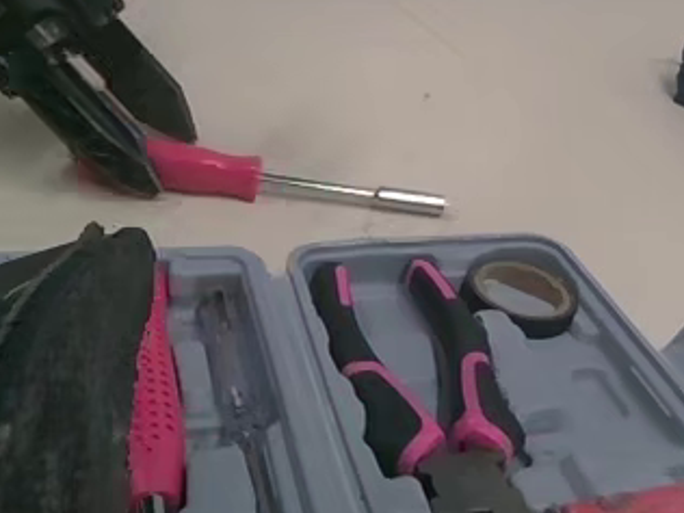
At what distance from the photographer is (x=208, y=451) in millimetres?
247

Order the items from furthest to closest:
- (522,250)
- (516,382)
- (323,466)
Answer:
(522,250), (516,382), (323,466)

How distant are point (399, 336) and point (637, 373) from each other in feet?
0.279

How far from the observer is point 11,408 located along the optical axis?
0.066 m

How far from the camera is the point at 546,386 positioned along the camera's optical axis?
0.981 ft

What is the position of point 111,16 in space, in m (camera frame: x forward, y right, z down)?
(0.383, -0.104, -0.108)

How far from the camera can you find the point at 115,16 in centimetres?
38.4

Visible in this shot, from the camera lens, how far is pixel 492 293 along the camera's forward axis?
1.120 ft

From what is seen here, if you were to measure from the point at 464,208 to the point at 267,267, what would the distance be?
0.377ft

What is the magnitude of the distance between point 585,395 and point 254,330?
0.376ft

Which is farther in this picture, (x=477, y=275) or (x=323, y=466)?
(x=477, y=275)

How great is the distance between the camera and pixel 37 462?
6.9 cm

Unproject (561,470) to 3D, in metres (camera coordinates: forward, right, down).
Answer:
(0.265, 0.066, 0.064)

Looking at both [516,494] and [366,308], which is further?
[366,308]

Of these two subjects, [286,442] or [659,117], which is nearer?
[286,442]

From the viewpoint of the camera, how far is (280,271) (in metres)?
0.350

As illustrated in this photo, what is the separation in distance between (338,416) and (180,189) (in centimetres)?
16.5

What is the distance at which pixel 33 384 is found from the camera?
6.9cm

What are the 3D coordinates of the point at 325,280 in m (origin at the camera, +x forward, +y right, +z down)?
(0.321, -0.006, 0.008)

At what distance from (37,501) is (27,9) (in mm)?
325

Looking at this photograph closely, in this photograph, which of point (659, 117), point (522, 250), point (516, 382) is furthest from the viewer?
point (659, 117)

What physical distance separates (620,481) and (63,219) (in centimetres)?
23.4

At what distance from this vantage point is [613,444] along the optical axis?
277mm
